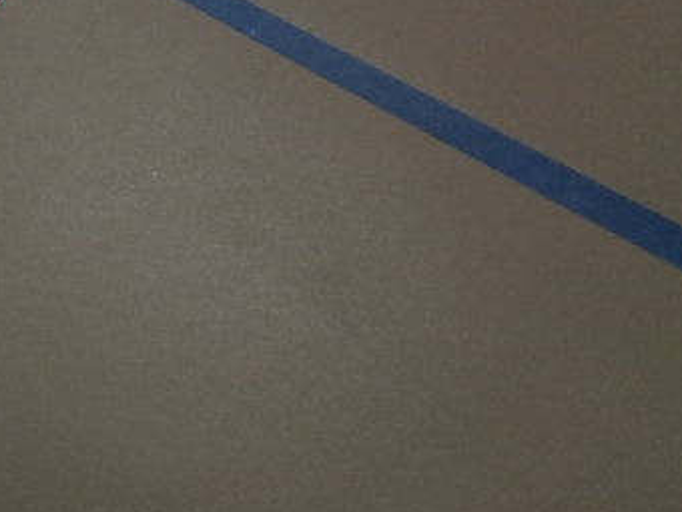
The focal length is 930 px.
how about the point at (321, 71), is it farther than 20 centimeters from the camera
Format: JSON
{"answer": true}
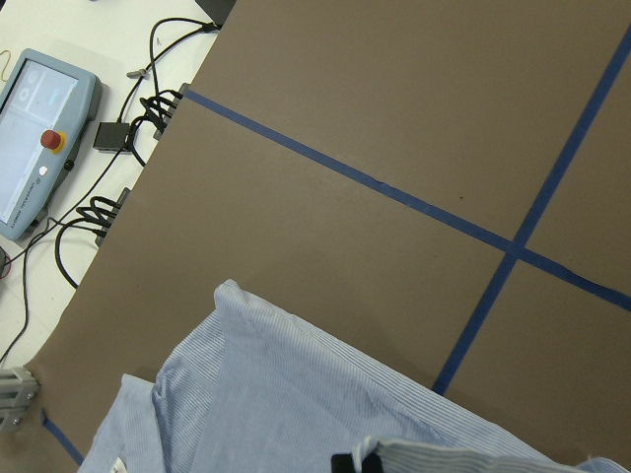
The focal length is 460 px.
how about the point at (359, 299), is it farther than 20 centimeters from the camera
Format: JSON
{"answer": true}
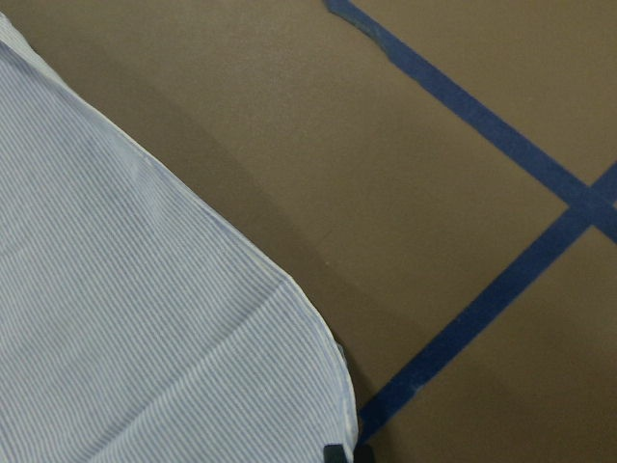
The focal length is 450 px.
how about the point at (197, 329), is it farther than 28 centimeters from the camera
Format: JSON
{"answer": false}
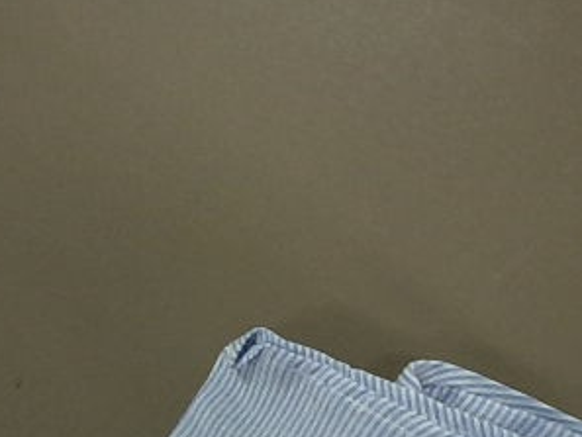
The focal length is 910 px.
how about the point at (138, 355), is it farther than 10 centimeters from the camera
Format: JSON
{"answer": true}
